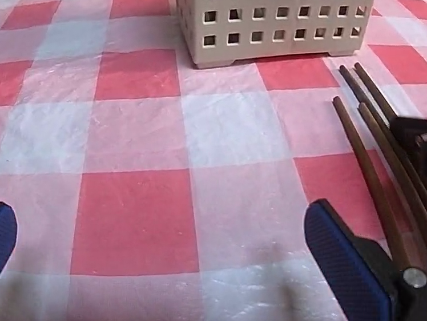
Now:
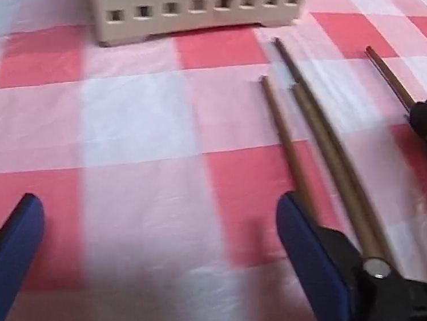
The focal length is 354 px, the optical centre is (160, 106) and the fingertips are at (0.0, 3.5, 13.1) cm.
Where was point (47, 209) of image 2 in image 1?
[158, 205]
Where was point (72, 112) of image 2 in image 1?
[175, 122]
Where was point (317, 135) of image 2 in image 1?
[383, 146]
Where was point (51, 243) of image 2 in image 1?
[165, 232]
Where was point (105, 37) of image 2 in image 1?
[198, 60]
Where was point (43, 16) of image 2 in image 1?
[132, 39]
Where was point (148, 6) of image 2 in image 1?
[239, 34]
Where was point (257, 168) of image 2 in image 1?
[336, 171]
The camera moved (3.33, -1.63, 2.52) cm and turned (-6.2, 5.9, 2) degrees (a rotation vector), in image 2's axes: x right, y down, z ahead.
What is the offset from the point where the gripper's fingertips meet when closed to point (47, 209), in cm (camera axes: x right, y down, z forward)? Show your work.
Match in image 1: (158, 205)
Lens distortion: too large to triangulate
Depth by eye: about 14.5 cm
Right of the camera: about -5.0 cm
Down from the camera: about 4.5 cm
From the fingertips = (right, down, depth) - fingertips = (-5.0, 4.5, 14.5) - (0.0, 3.5, 13.1) = (-5.0, 1.0, 1.4) cm
Would the fingertips close on that exact spot? maybe
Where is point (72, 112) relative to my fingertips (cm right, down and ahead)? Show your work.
Match in image 1: (175, 122)
Lens distortion: small
Corrected for the turn = (175, 122) rotated by (6.2, -5.9, -2) degrees = (138, 84)
Disparity in x = 138 - 72 = 66 px
Pixels from centre = 138 - 160 = -22 px
Depth = (focal length * move right - pixels from centre * move ahead) / disparity = (354 * 3.33 - (-22) * 2.52) / 66 = (1178.82 - (-55.44)) / 66 = 1234.26 / 66 = 18.7 cm
Right of the camera = (x - centre x) * depth / focal length = (72 - 160) * 18.7 / 354 = -4.6 cm
Down from the camera = (y - centre y) * depth / focal length = (112 - 106) * 18.7 / 354 = 0.3 cm
From the fingertips = (right, down, depth) - fingertips = (-4.6, 0.3, 18.7) - (0.0, 3.5, 13.1) = (-4.6, -3.2, 5.6) cm
Would the fingertips close on that exact spot? no
